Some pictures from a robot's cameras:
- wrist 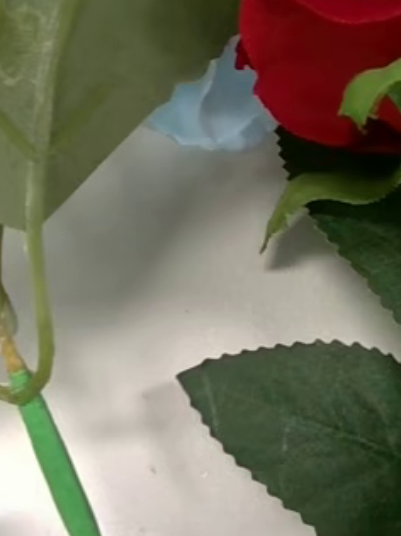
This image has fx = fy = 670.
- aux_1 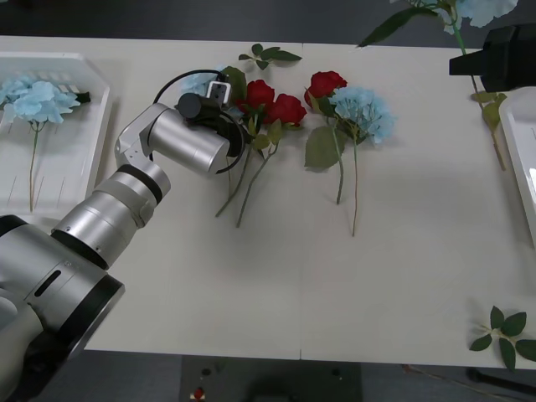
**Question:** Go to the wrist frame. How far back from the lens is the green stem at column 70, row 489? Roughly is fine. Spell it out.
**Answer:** Ten centimetres.

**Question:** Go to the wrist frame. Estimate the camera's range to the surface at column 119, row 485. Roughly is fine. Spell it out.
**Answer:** Thirteen centimetres.

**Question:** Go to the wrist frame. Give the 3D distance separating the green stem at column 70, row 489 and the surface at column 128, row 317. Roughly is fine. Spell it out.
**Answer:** Four centimetres.

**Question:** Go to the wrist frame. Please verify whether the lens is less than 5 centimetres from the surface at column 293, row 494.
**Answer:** No.

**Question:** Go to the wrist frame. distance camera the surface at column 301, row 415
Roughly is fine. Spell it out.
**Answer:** Twelve centimetres.

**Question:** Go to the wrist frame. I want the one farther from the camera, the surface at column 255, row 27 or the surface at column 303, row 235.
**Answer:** The surface at column 303, row 235.

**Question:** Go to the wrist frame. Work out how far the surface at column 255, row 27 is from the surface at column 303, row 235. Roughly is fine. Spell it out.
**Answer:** Six centimetres.

